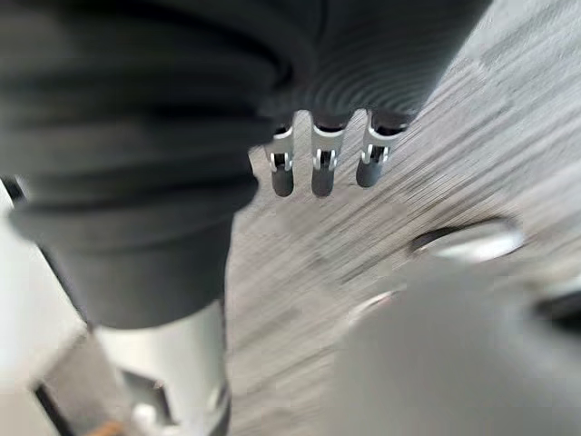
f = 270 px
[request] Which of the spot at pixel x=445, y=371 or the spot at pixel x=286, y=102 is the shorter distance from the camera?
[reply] The spot at pixel x=286, y=102 is nearer.
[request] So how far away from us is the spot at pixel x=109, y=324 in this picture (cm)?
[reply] I'd estimate 6 cm.
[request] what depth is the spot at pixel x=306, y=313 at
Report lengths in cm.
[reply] Roughly 66 cm from the viewpoint.
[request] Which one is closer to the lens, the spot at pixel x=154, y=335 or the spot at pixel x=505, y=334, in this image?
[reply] The spot at pixel x=154, y=335 sits closer.
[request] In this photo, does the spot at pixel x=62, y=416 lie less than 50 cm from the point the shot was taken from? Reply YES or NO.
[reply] NO.
